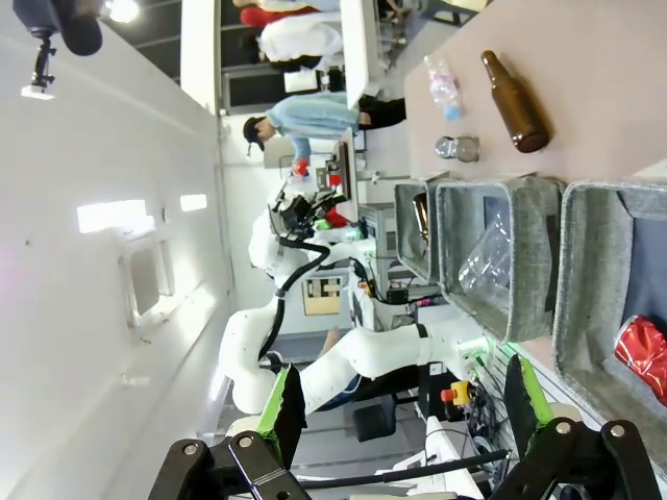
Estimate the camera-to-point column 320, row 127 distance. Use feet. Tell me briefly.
The depth is 7.9 ft.
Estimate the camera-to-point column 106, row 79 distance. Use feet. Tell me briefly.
The depth is 8.0 ft.
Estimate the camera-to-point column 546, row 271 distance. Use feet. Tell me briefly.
The depth is 1.4 ft.
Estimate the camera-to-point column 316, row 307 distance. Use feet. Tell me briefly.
The depth is 11.4 ft.
